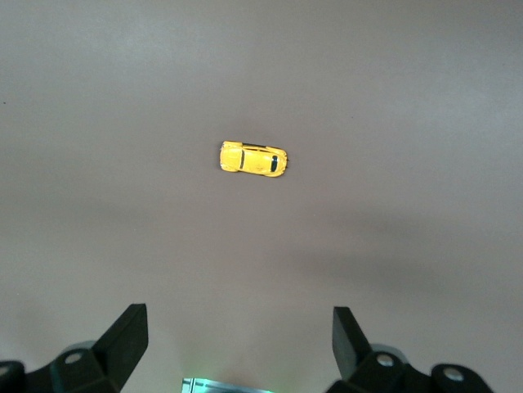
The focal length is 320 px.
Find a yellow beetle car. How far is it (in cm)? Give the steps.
Location: (239, 157)
Edges: (220, 154), (286, 163)
Apparent size = sqrt((286 - 220)^2 + (163 - 154)^2) = 67 px
Actual size ≈ 10.6 cm
Depth = focal length * actual size / apparent size = 320 * 10.6 / 67 = 50.6 cm
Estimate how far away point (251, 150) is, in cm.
48.8
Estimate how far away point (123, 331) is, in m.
0.125
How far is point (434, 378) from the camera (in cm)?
9.7
